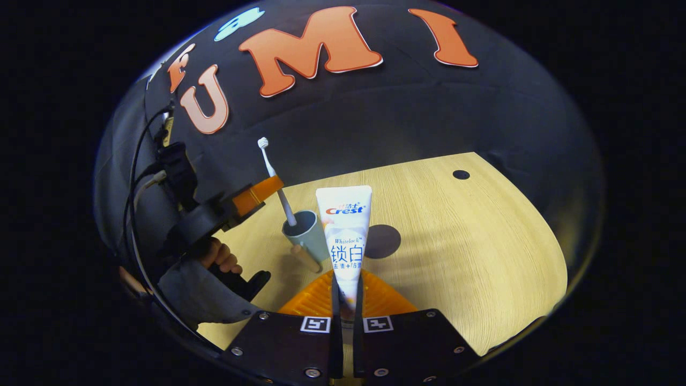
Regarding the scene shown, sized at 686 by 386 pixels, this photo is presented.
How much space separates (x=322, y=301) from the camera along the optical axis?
0.092 m

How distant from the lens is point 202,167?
609mm

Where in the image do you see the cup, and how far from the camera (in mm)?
(306, 234), 277 mm

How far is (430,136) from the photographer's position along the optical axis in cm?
45.6

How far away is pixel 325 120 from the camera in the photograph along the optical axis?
0.462 metres

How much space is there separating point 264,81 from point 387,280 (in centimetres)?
63.1

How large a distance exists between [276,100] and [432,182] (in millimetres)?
528

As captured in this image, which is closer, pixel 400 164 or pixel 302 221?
pixel 302 221

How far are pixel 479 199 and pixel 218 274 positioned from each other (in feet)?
1.638

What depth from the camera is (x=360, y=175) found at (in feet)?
1.918

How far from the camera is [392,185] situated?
47.4cm

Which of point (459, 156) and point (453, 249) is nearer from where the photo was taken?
point (453, 249)

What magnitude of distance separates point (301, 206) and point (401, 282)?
0.397 m

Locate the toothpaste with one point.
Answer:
(344,236)

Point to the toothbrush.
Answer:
[287, 207]

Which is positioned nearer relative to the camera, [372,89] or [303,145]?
[372,89]

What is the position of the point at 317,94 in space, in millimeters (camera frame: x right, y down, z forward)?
(-74, -329, 395)

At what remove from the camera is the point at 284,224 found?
12.27 inches

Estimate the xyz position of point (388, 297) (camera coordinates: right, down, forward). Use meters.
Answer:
(0.030, 0.074, 0.093)

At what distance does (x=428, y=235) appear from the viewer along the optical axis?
294 millimetres
